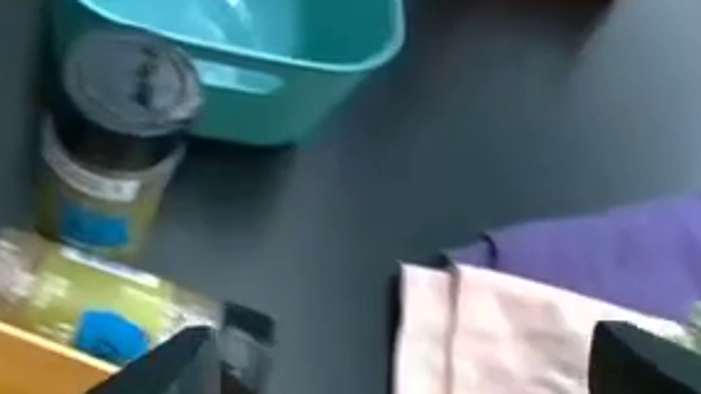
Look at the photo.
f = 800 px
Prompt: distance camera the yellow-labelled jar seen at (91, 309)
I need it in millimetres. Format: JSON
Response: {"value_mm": 264}

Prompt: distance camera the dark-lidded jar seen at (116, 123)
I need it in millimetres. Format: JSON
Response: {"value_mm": 234}

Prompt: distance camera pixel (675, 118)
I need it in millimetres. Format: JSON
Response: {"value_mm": 532}

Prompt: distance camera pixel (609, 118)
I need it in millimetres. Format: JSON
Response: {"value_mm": 505}

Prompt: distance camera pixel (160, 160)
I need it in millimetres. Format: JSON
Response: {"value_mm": 252}

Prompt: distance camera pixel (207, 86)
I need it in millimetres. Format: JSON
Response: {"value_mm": 322}

